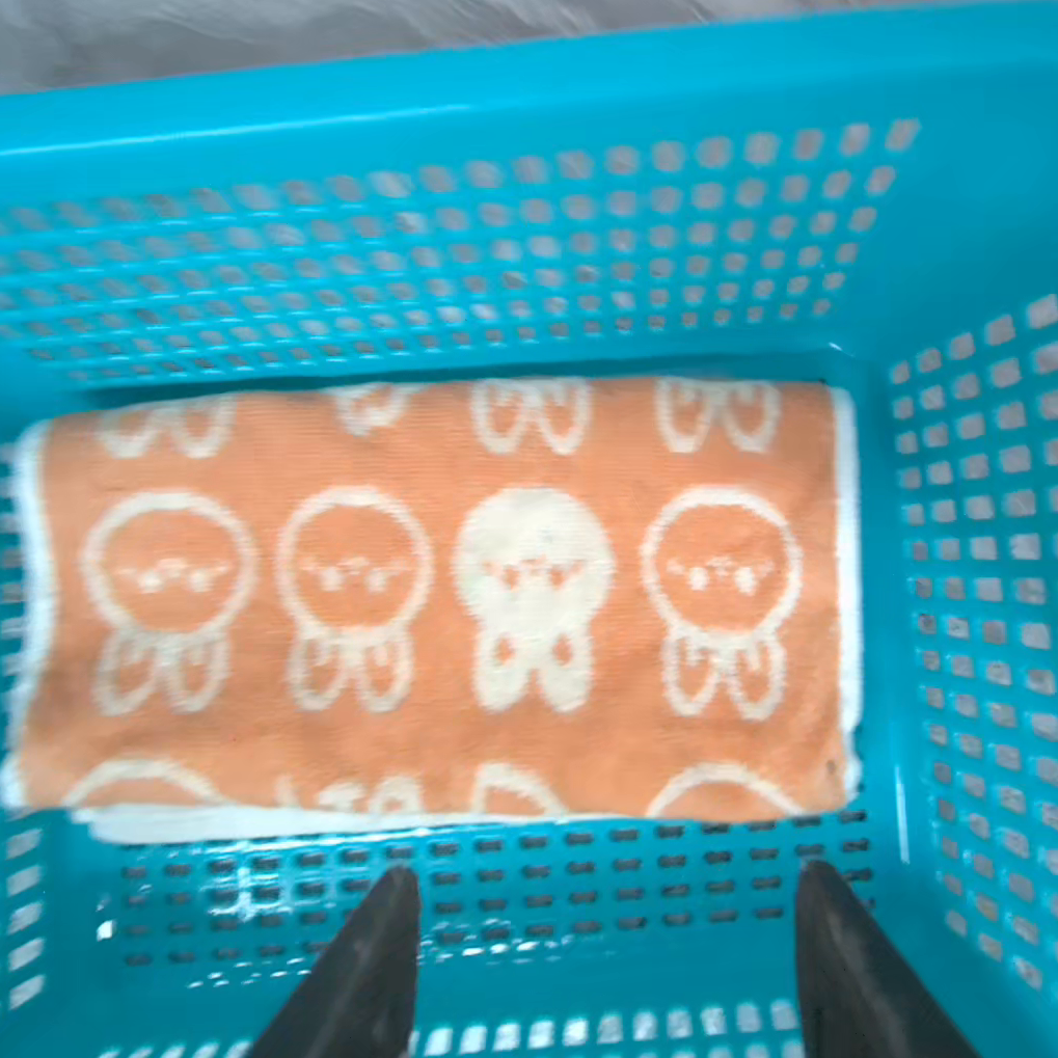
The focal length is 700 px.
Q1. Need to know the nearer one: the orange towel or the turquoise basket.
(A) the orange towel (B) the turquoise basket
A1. (B)

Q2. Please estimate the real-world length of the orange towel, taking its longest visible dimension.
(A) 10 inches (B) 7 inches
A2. (A)

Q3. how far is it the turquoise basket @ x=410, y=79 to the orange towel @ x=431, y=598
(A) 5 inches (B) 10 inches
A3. (A)

